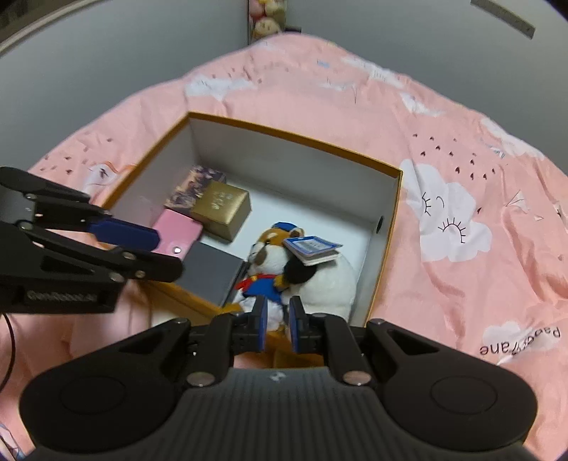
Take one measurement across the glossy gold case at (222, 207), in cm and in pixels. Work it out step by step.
Physical size ≈ 7.1 cm
Opposite edges: (207, 232), (235, 187)
Size in the image = √((235 - 207)² + (232 - 187)²) = 53 px
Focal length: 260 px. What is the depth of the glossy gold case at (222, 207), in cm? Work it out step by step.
Distance from the camera = focal length · physical size / size in the image = 260 · 7.1 / 53 = 34.8 cm
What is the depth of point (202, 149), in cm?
36.3
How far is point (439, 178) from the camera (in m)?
0.401
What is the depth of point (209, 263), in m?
0.298
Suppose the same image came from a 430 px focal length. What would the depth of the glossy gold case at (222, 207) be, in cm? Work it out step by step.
Distance from the camera = focal length · physical size / size in the image = 430 · 7.1 / 53 = 57.6 cm
